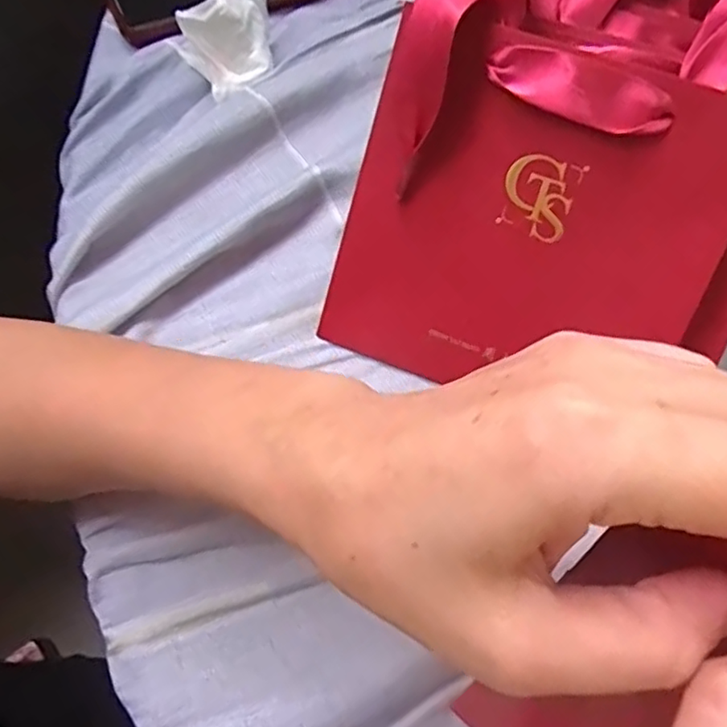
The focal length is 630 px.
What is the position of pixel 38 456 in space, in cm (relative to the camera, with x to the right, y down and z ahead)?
(-10.5, 2.9, 21.1)

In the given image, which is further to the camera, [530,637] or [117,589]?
[117,589]

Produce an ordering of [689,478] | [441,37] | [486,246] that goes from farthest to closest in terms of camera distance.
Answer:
[486,246] → [441,37] → [689,478]

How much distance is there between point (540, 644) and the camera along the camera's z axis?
0.399ft

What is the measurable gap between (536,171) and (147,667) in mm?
225

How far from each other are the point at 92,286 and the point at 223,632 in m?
0.160

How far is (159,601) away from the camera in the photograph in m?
0.241

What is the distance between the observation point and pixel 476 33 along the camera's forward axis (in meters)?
0.207

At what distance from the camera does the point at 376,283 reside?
10.17 inches

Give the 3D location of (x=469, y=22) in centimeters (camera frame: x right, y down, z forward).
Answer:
(3.6, -11.6, 20.4)

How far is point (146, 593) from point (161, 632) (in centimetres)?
1.5

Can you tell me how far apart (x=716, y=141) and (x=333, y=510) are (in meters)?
0.182

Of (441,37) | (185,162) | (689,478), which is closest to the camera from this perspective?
(689,478)

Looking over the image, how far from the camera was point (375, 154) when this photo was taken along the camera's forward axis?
24.2cm

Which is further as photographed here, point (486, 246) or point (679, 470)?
point (486, 246)

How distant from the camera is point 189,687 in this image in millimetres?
226

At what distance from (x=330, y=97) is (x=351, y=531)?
0.882ft

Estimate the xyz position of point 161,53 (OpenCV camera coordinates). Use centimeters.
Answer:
(-11.3, -17.3, 34.4)

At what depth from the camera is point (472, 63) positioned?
21.3 centimetres

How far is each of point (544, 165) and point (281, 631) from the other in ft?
0.636

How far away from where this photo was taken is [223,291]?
29.1 cm

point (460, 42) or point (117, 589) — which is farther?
point (117, 589)

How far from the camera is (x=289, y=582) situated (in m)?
0.240
